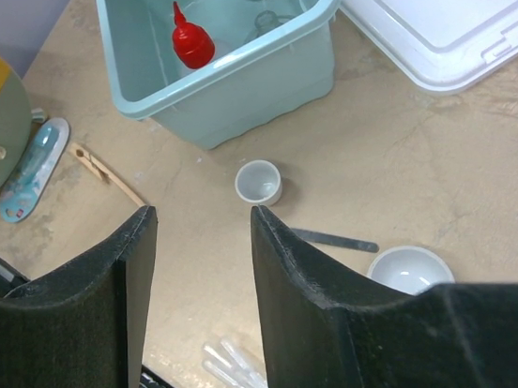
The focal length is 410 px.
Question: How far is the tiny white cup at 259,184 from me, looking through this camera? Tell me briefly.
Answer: 41.7 centimetres or so.

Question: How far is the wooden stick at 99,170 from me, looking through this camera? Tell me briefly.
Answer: 53.2 centimetres or so.

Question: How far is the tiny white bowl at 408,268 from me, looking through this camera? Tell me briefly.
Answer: 33.5 centimetres or so.

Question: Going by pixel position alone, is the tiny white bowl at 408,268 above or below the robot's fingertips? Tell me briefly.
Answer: The tiny white bowl at 408,268 appears below the robot's fingertips in the image.

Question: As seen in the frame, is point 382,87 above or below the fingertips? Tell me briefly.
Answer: In the frame, point 382,87 is above the fingertips.

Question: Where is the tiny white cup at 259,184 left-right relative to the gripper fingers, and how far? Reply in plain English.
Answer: Roughly 5.5 centimetres to the right for the tiny white cup at 259,184.

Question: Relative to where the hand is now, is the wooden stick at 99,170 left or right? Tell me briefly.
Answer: From what I can see, left.

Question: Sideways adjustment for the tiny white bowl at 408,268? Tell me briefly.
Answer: 16.8 centimetres to the right, roughly.

